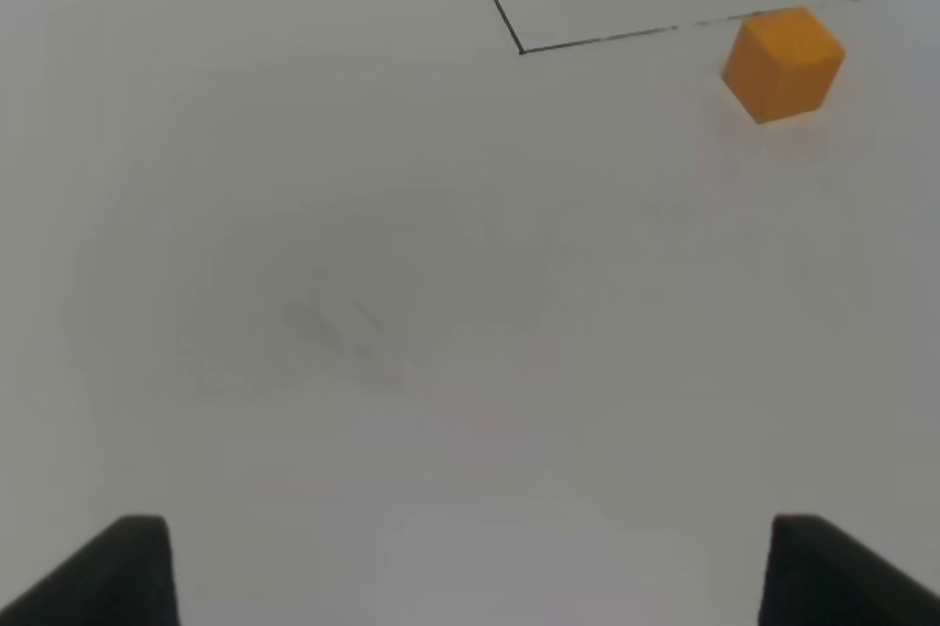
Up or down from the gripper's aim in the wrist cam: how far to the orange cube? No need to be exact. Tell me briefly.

6 mm up in the wrist view.

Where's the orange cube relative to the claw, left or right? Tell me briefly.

Right.

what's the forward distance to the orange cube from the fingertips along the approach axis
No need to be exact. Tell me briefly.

Estimated 378 mm.

